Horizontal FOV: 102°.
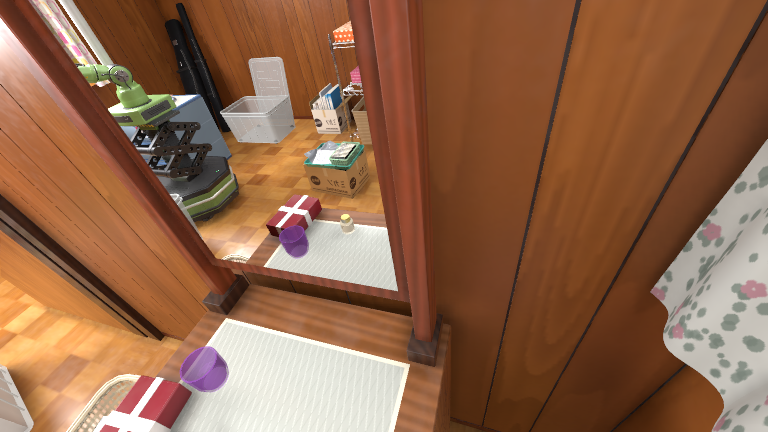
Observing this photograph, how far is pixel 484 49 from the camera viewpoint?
0.314m

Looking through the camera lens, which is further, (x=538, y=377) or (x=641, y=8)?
(x=538, y=377)

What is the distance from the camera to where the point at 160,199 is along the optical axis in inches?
21.29

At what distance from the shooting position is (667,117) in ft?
1.003

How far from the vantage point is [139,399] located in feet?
1.771

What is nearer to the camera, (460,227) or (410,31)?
(410,31)

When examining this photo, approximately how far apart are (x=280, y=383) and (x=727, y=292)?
2.065 ft

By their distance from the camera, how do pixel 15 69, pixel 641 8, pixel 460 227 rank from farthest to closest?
pixel 15 69 > pixel 460 227 > pixel 641 8

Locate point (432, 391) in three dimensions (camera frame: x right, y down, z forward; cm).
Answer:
(8.2, 29.6, 52.9)

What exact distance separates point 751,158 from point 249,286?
0.849 m

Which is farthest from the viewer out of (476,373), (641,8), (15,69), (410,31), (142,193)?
(476,373)

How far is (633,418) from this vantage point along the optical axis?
2.239ft

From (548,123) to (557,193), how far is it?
97 millimetres

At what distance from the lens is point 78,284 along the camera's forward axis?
48.22 inches

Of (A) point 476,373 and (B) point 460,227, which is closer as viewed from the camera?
(B) point 460,227

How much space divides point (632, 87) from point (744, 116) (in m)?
0.100

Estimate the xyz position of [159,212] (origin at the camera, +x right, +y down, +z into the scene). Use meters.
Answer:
(-0.387, -0.006, 0.541)

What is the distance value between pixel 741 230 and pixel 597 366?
0.417 m

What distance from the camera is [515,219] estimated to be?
440 millimetres

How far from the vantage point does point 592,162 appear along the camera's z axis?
35.6 cm

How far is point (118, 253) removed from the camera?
3.199ft

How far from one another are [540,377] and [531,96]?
64.9 cm

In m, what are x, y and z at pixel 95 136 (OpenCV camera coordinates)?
(-0.409, -0.113, 0.445)
